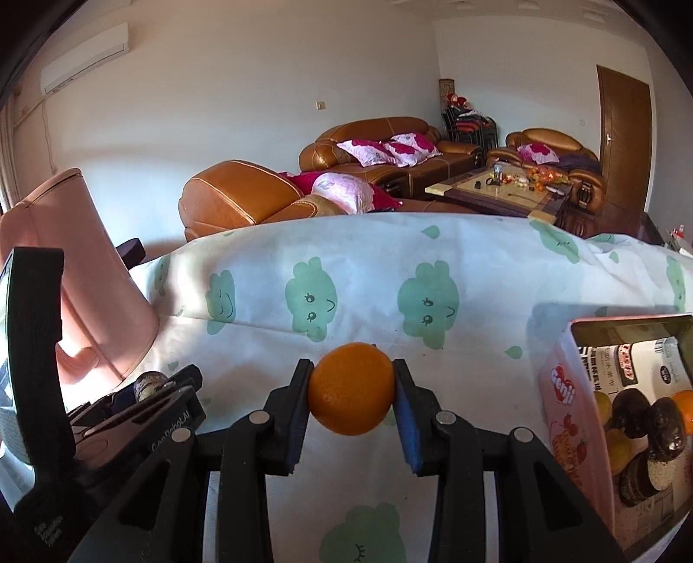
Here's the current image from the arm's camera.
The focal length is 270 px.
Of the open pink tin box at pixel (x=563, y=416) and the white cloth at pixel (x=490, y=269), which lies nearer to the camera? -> open pink tin box
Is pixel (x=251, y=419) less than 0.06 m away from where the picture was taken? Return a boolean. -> False
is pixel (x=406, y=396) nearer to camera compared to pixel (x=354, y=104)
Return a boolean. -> True
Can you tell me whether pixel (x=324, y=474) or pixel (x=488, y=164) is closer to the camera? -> pixel (x=324, y=474)
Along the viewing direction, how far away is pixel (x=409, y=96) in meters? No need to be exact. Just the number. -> 2.77
